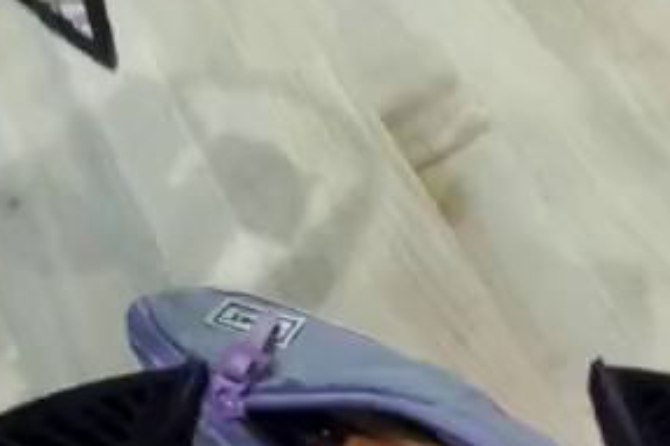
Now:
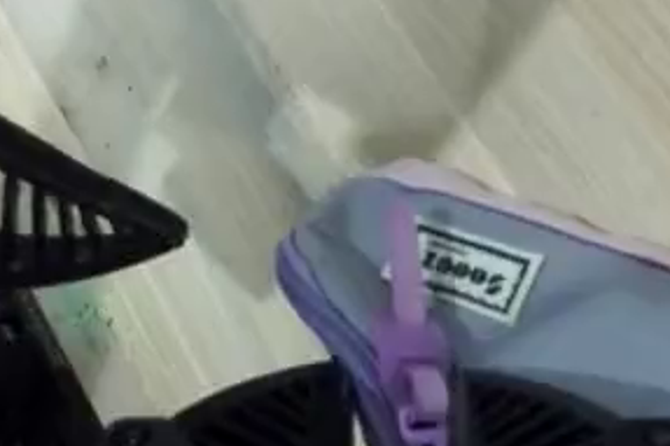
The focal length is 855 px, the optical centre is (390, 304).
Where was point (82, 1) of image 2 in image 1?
[10, 162]
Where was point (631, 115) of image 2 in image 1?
[363, 279]
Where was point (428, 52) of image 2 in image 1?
[247, 228]
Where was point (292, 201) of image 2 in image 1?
hidden
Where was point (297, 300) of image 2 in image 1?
[141, 336]
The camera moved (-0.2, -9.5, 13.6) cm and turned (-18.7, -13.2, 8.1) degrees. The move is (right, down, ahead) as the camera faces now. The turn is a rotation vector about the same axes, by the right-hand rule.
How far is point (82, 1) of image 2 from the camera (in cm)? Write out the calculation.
Match in image 1: (10, 162)
Lens distortion: small
With the camera's turn undone = (10, 162) rotated by (18.7, 13.2, -8.1) degrees = (166, -83)
Parallax in x = 166 − 82 = 84 px
Pixels from centre = 166 − 390 = -224 px
Depth = (focal length × move right − pixels from centre × move ahead) ÷ parallax = (855 × (-0.2) − (-224) × 13.6) ÷ 84 = (-171 − (-3046.4)) ÷ 84 = 2875.4 ÷ 84 = 34.2 cm
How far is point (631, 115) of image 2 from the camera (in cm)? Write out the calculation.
Match in image 1: (363, 279)
Lens distortion: small
With the camera's turn undone = (363, 279) rotated by (18.7, 13.2, -8.1) degrees = (544, -28)
Parallax in y = -28 − 115 = -143 px
Pixels from centre = -28 − 304 = -332 px
Depth = (focal length × move down − pixels from centre × move ahead) ÷ parallax = (855 × (-9.5) − (-332) × 13.6) ÷ (-143) = (-8122.5 − (-4515.2)) ÷ (-143) = -3607.3 ÷ (-143) = 25.2 cm
